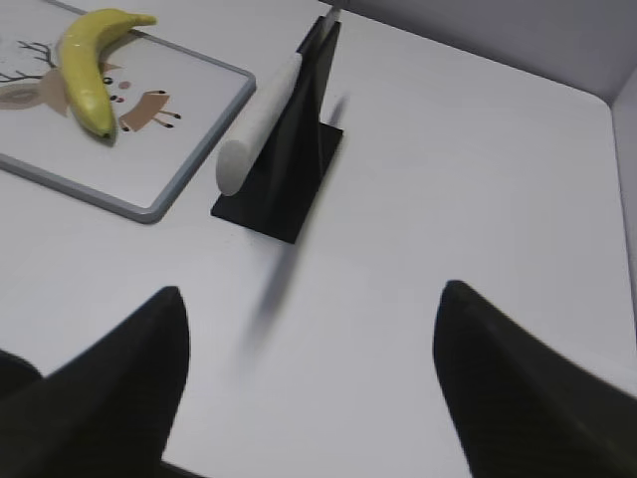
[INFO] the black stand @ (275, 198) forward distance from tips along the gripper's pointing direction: 286 millimeters
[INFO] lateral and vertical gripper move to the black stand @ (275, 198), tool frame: 29 millimeters left and 81 millimeters down
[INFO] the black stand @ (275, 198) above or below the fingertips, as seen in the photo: above
